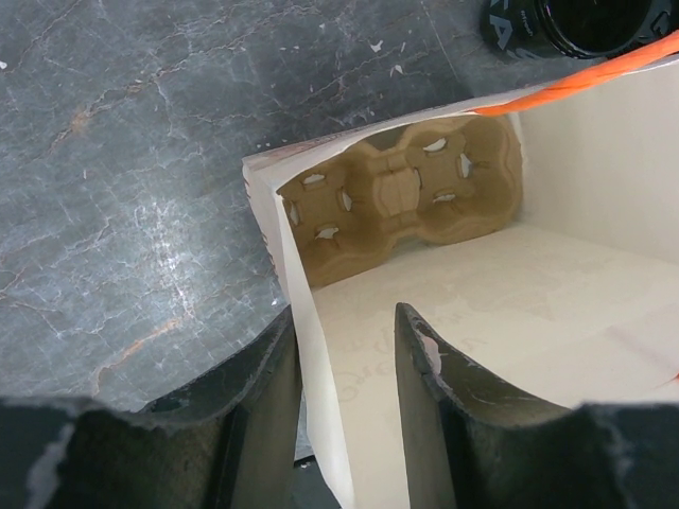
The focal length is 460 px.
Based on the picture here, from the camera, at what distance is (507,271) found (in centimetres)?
29.1

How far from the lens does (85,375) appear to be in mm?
376

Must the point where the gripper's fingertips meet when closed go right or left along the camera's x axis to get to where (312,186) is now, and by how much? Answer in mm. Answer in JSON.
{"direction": "left", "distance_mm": 24}

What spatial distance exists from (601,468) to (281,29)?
1.233 ft

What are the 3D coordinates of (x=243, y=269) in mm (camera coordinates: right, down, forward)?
(-80, 13, 386)

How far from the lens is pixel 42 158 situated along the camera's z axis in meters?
0.34

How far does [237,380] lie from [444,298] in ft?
0.69

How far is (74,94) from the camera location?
0.33m

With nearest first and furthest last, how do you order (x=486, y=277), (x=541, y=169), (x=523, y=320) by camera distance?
(x=523, y=320), (x=486, y=277), (x=541, y=169)

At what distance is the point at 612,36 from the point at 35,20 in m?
0.40

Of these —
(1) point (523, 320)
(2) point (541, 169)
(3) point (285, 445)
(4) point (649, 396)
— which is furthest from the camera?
(2) point (541, 169)

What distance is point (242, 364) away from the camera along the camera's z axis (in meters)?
0.10

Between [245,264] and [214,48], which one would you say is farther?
[245,264]

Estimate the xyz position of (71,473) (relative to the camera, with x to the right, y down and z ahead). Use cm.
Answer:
(-1.9, 1.6, 3.3)

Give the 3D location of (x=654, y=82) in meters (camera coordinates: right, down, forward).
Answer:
(0.161, -0.088, 0.227)

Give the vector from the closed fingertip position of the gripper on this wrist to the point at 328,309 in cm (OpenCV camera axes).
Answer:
(-1.0, 1.8, 16.0)

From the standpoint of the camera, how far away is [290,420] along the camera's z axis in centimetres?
11.1

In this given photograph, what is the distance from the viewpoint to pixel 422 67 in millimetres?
381

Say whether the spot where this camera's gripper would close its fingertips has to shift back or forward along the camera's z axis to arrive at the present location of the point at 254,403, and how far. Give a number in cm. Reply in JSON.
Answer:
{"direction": "back", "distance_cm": 7.4}

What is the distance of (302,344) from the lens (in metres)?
0.13

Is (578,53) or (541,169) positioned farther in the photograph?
(541,169)

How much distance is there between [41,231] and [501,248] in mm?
340

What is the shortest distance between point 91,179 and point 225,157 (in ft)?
0.32

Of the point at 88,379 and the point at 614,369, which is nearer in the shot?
the point at 614,369

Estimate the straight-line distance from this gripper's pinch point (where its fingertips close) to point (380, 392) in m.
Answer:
0.08

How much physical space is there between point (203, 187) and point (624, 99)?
0.957 feet

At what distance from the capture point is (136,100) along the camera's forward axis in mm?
340
